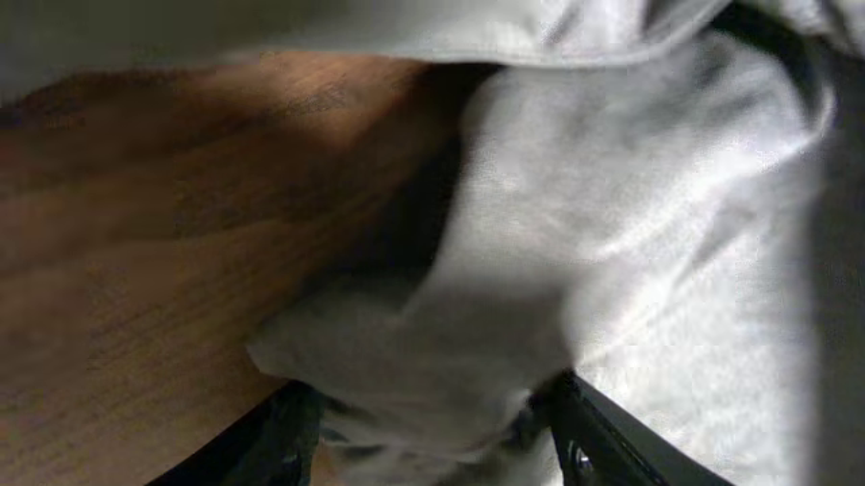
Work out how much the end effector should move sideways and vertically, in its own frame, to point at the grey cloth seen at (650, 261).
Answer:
Right: 5 cm, up: 3 cm
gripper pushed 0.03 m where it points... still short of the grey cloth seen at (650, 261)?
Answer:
No
